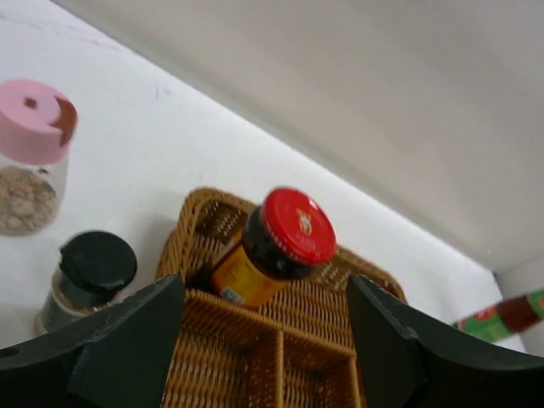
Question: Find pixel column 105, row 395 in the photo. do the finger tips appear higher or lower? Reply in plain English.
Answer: The finger tips are higher in the photo.

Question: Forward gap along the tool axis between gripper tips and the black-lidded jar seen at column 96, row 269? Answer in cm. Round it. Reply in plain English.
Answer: Along the gripper's pointing direction, the black-lidded jar seen at column 96, row 269 lies ahead of the fingertips by 4 cm.

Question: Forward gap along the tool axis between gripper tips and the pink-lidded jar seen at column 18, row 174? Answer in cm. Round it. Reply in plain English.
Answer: Along the gripper's pointing direction, the pink-lidded jar seen at column 18, row 174 lies ahead of the fingertips by 11 cm.

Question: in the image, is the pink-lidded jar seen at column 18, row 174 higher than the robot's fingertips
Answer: Yes.

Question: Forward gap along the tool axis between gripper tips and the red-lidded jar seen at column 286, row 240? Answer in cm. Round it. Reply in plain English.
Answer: Along the gripper's pointing direction, the red-lidded jar seen at column 286, row 240 lies ahead of the fingertips by 8 cm.

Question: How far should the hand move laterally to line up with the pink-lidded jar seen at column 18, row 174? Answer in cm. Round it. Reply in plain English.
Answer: The left/right gap between the gripper fingers and the pink-lidded jar seen at column 18, row 174 measures 17 cm left.

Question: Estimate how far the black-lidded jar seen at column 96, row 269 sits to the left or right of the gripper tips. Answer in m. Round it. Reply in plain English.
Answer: The lateral shift required before the jaws line up with the black-lidded jar seen at column 96, row 269 is 0.09 m left.

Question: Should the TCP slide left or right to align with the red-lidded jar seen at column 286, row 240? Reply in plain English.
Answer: Compared with the jaws, the red-lidded jar seen at column 286, row 240 is off to the right.

